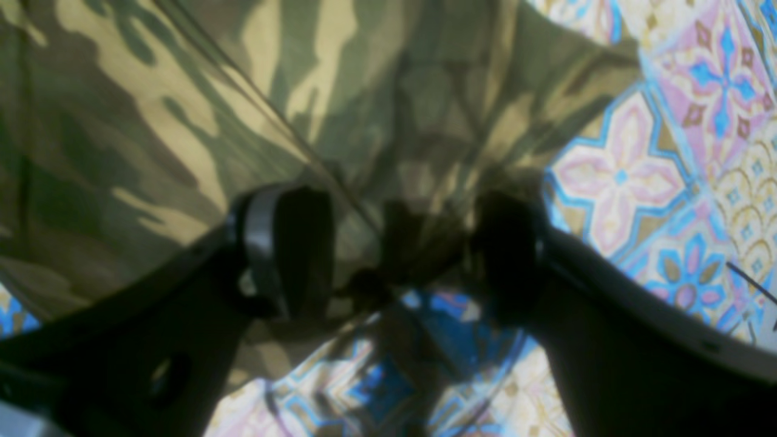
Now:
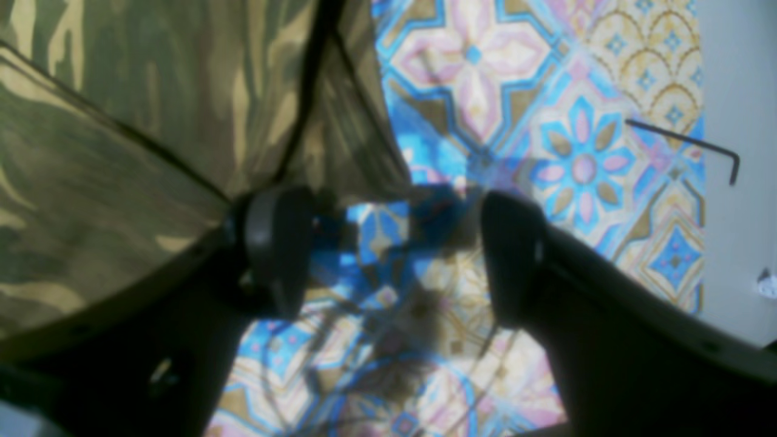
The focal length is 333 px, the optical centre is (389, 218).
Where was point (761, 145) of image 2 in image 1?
out of view
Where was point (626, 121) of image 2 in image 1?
[727, 263]
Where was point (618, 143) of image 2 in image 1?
[716, 280]
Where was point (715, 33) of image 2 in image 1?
out of view
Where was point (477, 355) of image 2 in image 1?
out of view
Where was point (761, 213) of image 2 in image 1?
out of view
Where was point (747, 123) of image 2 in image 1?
out of view
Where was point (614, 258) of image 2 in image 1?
hidden
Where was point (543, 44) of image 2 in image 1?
[680, 181]
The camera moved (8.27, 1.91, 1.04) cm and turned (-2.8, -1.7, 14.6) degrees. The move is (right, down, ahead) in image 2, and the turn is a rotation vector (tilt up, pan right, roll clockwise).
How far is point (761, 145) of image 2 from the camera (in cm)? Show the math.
Match in image 1: out of view, so can't triangulate
Depth ≈ 21.7 cm
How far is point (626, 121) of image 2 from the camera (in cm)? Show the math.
Match in image 1: (727, 263)
Lens distortion: small
Corrected for the turn = (727, 263) rotated by (2.8, 1.7, -14.6) degrees = (746, 157)
Parallax in x = 746 - 626 = 120 px
Pixels from centre = 746 - 389 = 357 px
Depth = (focal length × move right - pixels from centre × move ahead) / parallax = (333 × 8.27 - 357 × 1.04) / 120 = (2753.91 - 371.28) / 120 = 2382.63 / 120 = 19.9 cm
